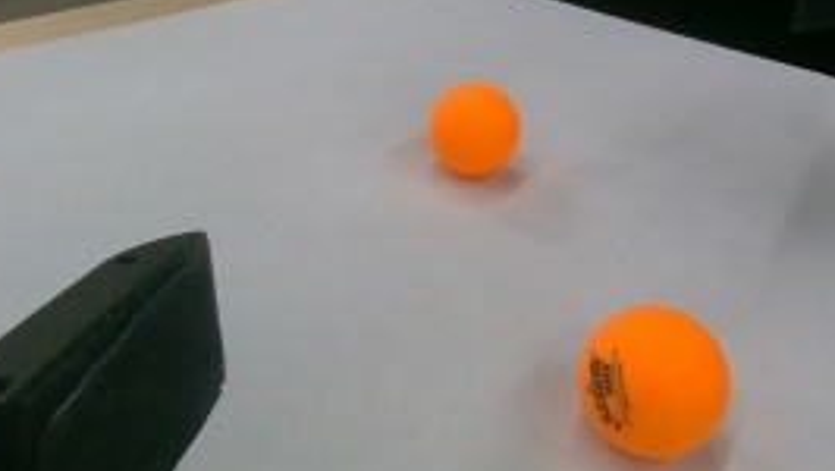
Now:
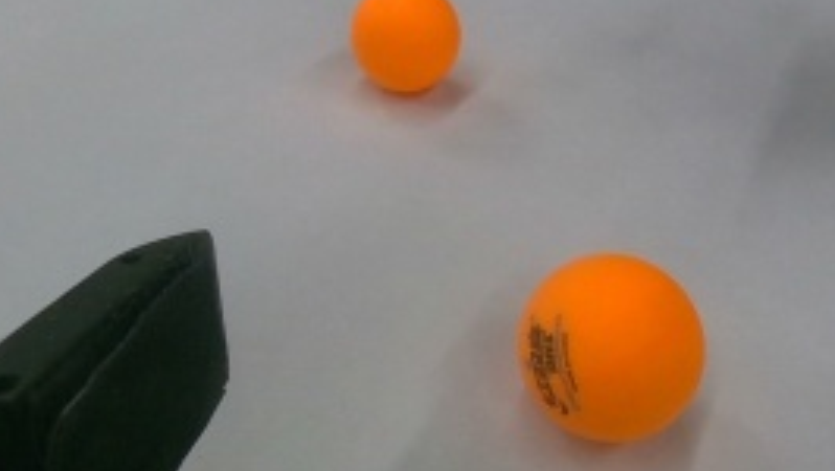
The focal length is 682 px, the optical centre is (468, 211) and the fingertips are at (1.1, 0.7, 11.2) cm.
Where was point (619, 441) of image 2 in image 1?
[661, 458]
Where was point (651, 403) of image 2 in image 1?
[688, 423]
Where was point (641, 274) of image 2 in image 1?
[679, 321]
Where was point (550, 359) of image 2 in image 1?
[608, 384]
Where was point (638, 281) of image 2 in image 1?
[677, 325]
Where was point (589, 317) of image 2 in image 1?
[639, 350]
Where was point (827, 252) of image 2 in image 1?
out of view
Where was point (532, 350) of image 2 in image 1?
[592, 377]
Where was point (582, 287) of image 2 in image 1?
[632, 328]
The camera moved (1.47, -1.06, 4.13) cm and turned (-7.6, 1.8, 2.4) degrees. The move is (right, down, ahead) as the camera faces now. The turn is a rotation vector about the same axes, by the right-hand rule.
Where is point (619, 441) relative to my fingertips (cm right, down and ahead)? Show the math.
In image 1: (661, 458)
Lens distortion: small
With the camera's turn undone = (661, 458) rotated by (7.6, -1.8, -2.4) degrees = (639, 351)
Parallax in y = 351 − 441 = -90 px
Pixels from centre = 351 − 211 = 140 px
Depth = (focal length × move down − pixels from centre × move ahead) / parallax = (682 × (-1.06) − 140 × 4.13) / (-90) = (-722.92 − 578.2) / (-90) = -1301.12 / (-90) = 14.5 cm
Right of the camera = (x − centre x) × depth / focal length = (619 − 468) × 14.5 / 682 = 3.2 cm
Down from the camera = (y − centre y) × depth / focal length = (441 − 211) × 14.5 / 682 = 4.9 cm
Offset = (right, down, depth) − fingertips = (3.2, 4.9, 14.5) − (1.1, 0.7, 11.2) = (2.1, 4.2, 3.3) cm
Between the fingers? no
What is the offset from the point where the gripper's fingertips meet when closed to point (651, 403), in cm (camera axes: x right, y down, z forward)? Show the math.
In image 1: (688, 423)
Lens distortion: small
With the camera's turn undone = (688, 423) rotated by (7.6, -1.8, -2.4) degrees = (665, 317)
Parallax in y = 317 − 403 = -86 px
Pixels from centre = 317 − 211 = 106 px
Depth = (focal length × move down − pixels from centre × move ahead) / parallax = (682 × (-1.06) − 106 × 4.13) / (-86) = (-722.92 − 437.78) / (-86) = -1160.7 / (-86) = 13.5 cm
Right of the camera = (x − centre x) × depth / focal length = (651 − 468) × 13.5 / 682 = 3.6 cm
Down from the camera = (y − centre y) × depth / focal length = (403 − 211) × 13.5 / 682 = 3.8 cm
Offset = (right, down, depth) − fingertips = (3.6, 3.8, 13.5) − (1.1, 0.7, 11.2) = (2.5, 3.1, 2.3) cm
Between the fingers? no
